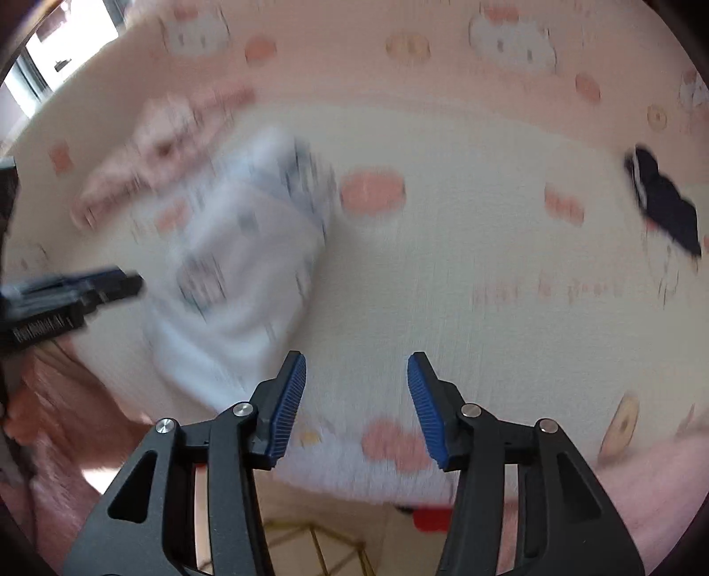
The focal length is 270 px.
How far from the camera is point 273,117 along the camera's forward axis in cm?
28.9

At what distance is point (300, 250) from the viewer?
0.180m

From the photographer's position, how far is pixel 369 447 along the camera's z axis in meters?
0.160

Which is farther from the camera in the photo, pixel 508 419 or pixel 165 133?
pixel 165 133

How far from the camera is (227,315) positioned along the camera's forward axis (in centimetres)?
16.6

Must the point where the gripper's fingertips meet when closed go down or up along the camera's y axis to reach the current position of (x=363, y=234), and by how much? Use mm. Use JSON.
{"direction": "up", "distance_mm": 85}

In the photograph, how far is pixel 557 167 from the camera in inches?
8.98

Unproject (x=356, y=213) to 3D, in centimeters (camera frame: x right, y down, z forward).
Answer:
(0.2, -6.9, 22.3)

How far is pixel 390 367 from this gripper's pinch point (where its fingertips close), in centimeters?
5.6

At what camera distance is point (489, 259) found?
19.8 centimetres

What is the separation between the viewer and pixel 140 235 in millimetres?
243

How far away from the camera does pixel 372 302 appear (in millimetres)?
196

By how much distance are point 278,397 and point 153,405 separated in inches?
7.62

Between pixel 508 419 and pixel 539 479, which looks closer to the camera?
pixel 539 479

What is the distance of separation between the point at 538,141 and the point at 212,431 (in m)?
0.401

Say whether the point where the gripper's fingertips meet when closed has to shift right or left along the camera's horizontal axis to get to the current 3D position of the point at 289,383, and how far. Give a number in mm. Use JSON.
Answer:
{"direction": "left", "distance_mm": 24}

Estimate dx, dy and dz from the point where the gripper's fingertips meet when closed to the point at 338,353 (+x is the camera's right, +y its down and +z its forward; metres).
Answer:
(-0.011, 0.004, 0.056)

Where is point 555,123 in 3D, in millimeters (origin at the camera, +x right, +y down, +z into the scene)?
(293, -249, 254)

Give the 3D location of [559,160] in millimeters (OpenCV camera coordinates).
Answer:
(251, -163, 232)

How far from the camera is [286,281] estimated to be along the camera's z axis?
0.573 ft

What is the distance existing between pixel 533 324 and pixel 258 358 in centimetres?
20.0

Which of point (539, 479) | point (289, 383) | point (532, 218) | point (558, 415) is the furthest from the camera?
point (532, 218)

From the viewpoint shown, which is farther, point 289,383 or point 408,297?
point 408,297

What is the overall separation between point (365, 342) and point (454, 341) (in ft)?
0.206

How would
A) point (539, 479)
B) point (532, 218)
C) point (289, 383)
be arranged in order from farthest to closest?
point (532, 218) → point (289, 383) → point (539, 479)

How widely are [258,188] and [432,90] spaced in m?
0.290

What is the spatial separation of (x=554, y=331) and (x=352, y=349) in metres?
0.161
